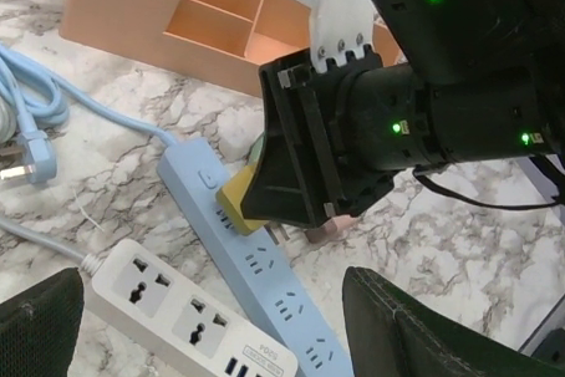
Suppose the white power strip @ (154, 305) gets nudged to the right in the picture; would it end up more centred?
yes
If I poke the white power strip @ (154, 305) on its right side, will it slide toward the centre of the photo?
no
